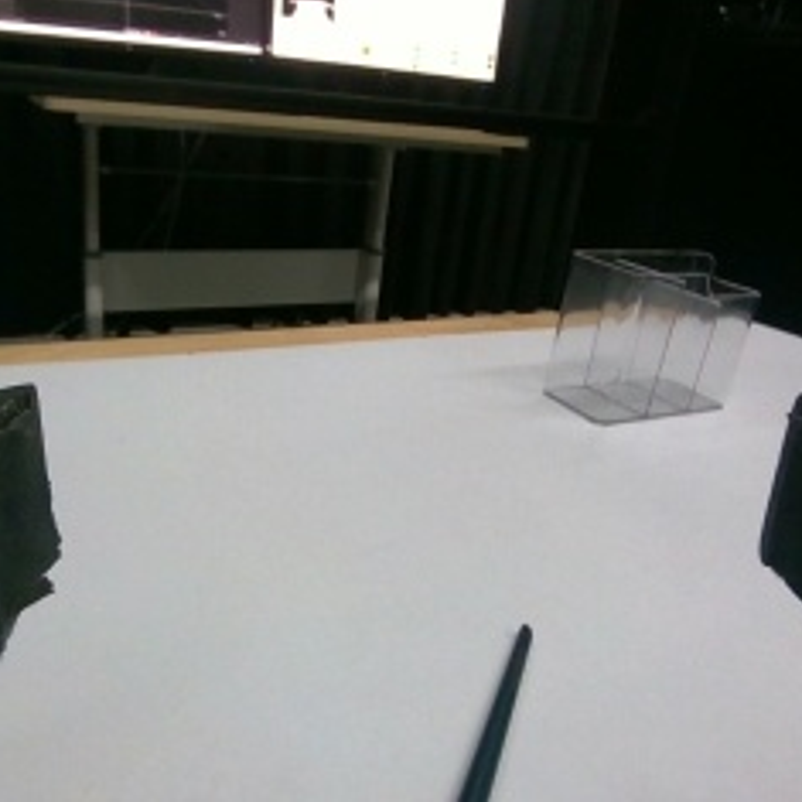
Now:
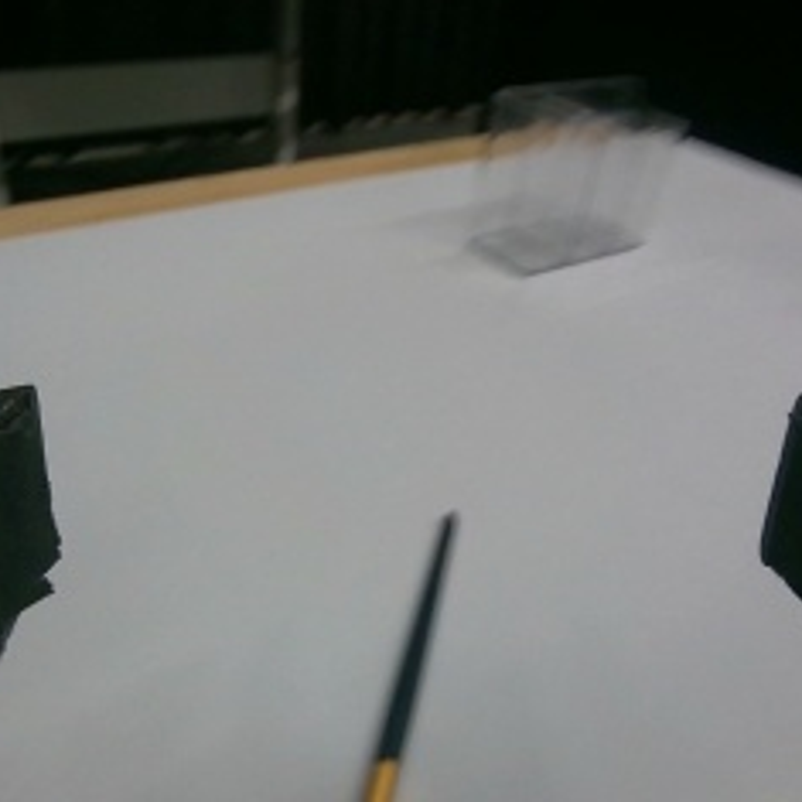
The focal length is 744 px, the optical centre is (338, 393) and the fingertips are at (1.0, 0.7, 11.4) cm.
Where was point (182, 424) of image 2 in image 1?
[254, 521]
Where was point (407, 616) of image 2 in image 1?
[481, 708]
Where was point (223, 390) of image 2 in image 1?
[297, 495]
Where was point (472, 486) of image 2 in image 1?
[544, 591]
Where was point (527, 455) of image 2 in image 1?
[605, 576]
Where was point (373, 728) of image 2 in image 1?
[452, 790]
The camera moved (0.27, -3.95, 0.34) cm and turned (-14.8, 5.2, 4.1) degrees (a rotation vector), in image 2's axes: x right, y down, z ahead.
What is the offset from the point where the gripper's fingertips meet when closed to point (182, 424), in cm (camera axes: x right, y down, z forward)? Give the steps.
In image 1: (254, 521)
Lens distortion: small
With the camera's turn undone = (254, 521) rotated by (14.8, -5.2, -4.1) degrees = (188, 336)
Disparity in y = 336 − 424 = -88 px
Pixels from centre = 336 − 393 = -57 px
Depth = (focal length × move down − pixels from centre × move ahead) / disparity = (744 × (-3.95) − (-57) × 0.34) / (-88) = (-2938.8 − (-19.38)) / (-88) = -2919.42 / (-88) = 33.2 cm
Right of the camera = (x − centre x) × depth / focal length = (182 − 338) × 33.2 / 744 = -7.0 cm
Down from the camera = (y − centre y) × depth / focal length = (424 − 393) × 33.2 / 744 = 1.4 cm
From the fingertips = (right, down, depth) − fingertips = (-7.0, 1.4, 33.2) − (1.0, 0.7, 11.4) = (-8.0, 0.7, 21.8) cm
Between the fingers? no
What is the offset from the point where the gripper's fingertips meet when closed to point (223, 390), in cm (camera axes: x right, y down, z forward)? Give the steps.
In image 1: (297, 495)
Lens distortion: small
With the camera's turn undone = (297, 495) rotated by (14.8, -5.2, -4.1) degrees = (229, 307)
Disparity in y = 307 − 390 = -83 px
Pixels from centre = 307 − 393 = -86 px
Depth = (focal length × move down − pixels from centre × move ahead) / disparity = (744 × (-3.95) − (-86) × 0.34) / (-83) = (-2938.8 − (-29.24)) / (-83) = -2909.56 / (-83) = 35.1 cm
Right of the camera = (x − centre x) × depth / focal length = (223 − 338) × 35.1 / 744 = -5.4 cm
Down from the camera = (y − centre y) × depth / focal length = (390 − 393) × 35.1 / 744 = -0.1 cm
From the fingertips = (right, down, depth) − fingertips = (-5.4, -0.1, 35.1) − (1.0, 0.7, 11.4) = (-6.4, -0.8, 23.7) cm
Between the fingers? no
